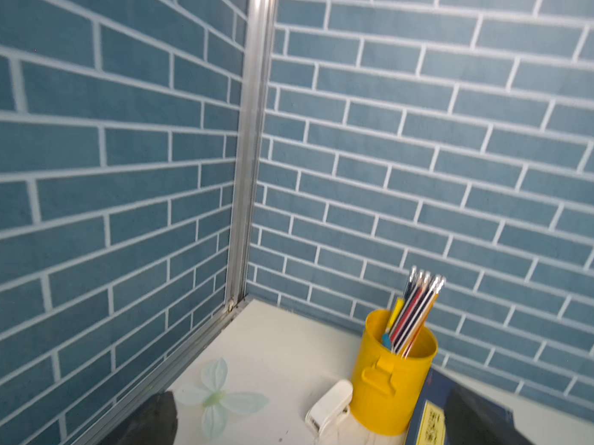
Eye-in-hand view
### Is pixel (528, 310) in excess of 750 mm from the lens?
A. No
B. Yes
A

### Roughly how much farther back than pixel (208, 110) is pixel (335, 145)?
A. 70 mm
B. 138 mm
A

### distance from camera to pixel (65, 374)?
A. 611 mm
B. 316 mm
B

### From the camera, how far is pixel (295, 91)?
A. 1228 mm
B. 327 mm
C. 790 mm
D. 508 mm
D

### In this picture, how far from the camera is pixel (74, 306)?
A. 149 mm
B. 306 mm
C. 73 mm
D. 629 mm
B

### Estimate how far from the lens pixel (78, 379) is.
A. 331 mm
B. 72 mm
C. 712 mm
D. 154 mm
A

